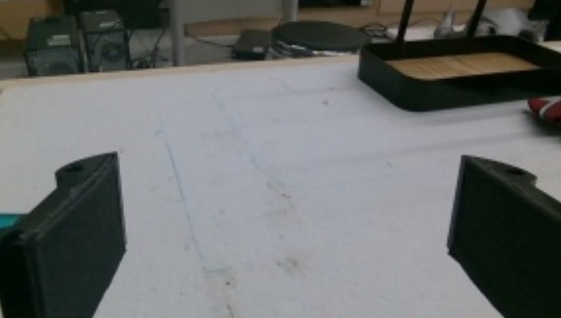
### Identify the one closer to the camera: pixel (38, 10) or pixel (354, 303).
pixel (354, 303)

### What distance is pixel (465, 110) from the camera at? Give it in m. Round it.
0.39m

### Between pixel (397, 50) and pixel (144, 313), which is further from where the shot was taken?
pixel (397, 50)

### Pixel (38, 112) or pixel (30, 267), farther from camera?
pixel (38, 112)

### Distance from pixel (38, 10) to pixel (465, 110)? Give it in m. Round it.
2.28m

